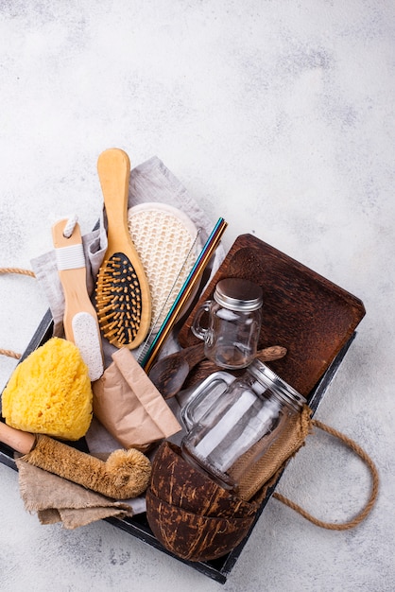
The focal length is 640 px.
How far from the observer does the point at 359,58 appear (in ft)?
3.13

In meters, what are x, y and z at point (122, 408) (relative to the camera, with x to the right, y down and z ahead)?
(-0.10, 0.14, 0.81)

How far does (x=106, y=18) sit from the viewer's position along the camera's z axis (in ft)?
3.11

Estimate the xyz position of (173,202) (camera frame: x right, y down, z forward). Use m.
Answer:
(-0.03, -0.13, 0.87)

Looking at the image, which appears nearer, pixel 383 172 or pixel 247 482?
pixel 247 482

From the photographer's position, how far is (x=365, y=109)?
947 mm

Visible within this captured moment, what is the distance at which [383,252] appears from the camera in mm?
933

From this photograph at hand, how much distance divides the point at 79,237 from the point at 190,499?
358 mm

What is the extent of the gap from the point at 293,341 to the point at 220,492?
9.0 inches

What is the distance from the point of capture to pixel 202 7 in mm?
954

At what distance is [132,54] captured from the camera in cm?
95

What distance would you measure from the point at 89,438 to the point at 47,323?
0.16 metres

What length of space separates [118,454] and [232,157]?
0.46 m

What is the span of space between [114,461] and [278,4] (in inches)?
27.6

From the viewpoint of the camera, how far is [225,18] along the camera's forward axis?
3.13 feet

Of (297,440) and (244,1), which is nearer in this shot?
(297,440)

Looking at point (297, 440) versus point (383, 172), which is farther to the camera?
point (383, 172)

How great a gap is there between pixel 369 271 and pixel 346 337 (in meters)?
0.18

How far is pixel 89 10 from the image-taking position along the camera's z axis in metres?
0.95

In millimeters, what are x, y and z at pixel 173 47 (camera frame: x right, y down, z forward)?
(-36, -370, 950)

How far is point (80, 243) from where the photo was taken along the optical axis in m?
0.83
